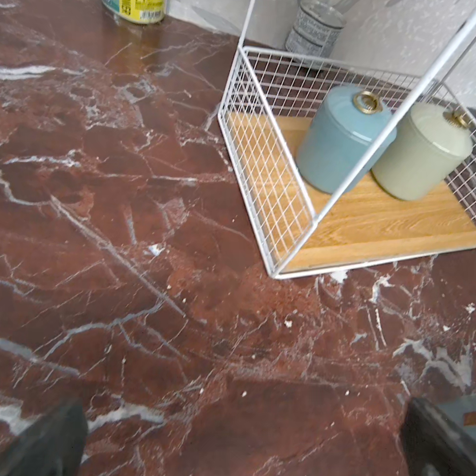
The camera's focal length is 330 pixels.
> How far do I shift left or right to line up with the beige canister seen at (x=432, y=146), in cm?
18.6 cm to the right
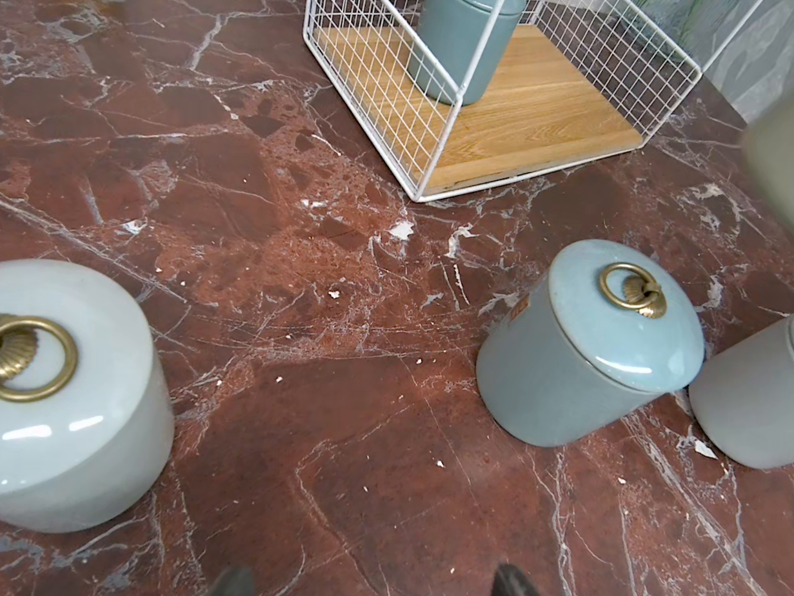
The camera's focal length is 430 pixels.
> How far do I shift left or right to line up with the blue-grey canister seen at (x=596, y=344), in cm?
9.9 cm to the right
